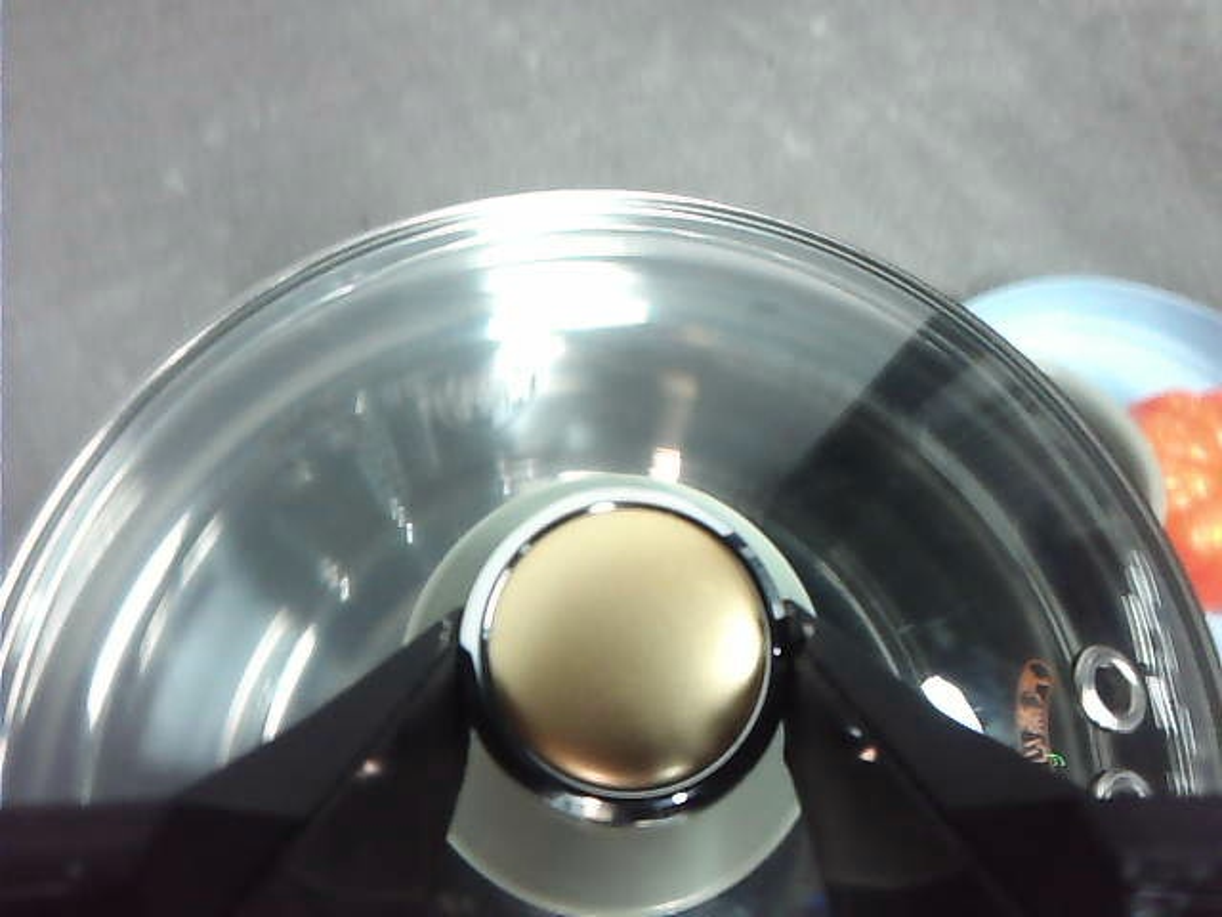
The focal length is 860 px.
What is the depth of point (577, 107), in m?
0.427
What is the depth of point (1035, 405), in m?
0.184
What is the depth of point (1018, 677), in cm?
17.8
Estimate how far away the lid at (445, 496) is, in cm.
16.6
